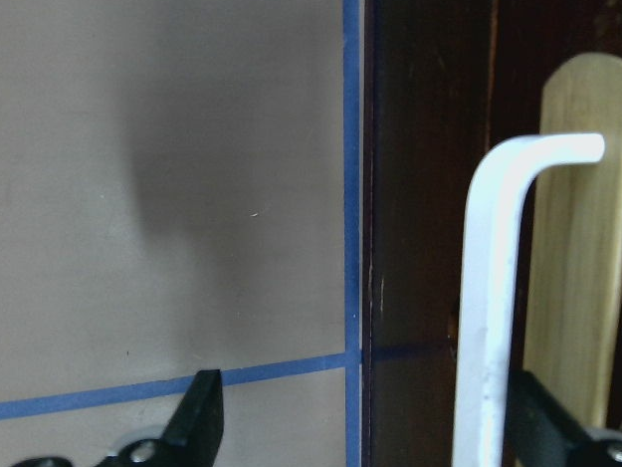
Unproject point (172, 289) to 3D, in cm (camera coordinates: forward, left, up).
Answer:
(26.8, 7.9, -3.2)

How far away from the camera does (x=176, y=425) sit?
0.11m

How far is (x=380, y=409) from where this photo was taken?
11.98 inches

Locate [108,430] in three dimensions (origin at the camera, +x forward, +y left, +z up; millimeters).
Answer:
(275, 118, -116)

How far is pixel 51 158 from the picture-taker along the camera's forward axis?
0.24 meters

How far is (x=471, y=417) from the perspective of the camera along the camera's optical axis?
0.441ft

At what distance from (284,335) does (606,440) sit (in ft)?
0.69

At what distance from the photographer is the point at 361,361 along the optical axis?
307 mm

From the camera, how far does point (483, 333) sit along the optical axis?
0.420 feet

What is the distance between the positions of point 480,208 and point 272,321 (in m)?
0.19

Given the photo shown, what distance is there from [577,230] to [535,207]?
0.02m

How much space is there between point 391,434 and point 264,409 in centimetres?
8.4

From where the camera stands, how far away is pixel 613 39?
170mm

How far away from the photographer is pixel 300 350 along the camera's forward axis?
297 mm

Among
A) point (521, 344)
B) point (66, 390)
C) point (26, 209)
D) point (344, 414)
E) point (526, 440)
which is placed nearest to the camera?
point (526, 440)

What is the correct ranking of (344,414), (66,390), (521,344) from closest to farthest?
(521,344) → (66,390) → (344,414)

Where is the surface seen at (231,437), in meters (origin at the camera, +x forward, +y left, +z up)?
(0.297, 0.051, -0.130)

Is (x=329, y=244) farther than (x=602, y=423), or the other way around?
(x=329, y=244)

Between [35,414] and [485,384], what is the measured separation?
24.9 cm

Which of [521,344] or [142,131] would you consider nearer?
[521,344]

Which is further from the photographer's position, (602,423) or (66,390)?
(66,390)

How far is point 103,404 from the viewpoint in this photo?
272 mm

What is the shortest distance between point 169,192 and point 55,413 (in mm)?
141
